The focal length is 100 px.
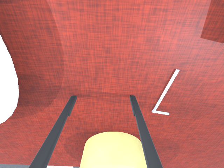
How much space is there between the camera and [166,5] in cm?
8.7

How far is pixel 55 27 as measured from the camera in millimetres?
97

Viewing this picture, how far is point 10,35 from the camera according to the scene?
10.1cm

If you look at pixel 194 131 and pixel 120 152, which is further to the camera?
pixel 194 131

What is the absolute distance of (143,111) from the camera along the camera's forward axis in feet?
0.498

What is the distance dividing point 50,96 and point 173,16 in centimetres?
16.5

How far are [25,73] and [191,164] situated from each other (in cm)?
36.3

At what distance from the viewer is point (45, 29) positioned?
98 mm

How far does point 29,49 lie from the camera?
0.354ft

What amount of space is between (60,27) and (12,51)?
6.1cm

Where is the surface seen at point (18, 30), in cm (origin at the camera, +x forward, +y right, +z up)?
(9.9, -9.0, 5.1)

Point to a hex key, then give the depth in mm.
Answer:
(164, 93), 131 mm

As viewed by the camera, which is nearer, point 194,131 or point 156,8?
point 156,8

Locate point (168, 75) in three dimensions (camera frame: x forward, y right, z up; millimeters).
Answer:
(121, 66, 10)

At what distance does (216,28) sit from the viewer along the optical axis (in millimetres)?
95

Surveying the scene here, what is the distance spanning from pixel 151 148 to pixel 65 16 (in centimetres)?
13.1

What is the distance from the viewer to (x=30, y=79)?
0.416ft
